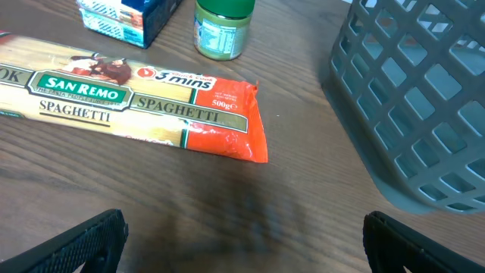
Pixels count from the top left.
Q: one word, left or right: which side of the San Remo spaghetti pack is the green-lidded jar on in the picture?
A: right
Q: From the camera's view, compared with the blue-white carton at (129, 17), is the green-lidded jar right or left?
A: right
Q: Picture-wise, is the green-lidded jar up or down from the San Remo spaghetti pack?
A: up
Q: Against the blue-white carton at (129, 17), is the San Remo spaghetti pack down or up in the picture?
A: down
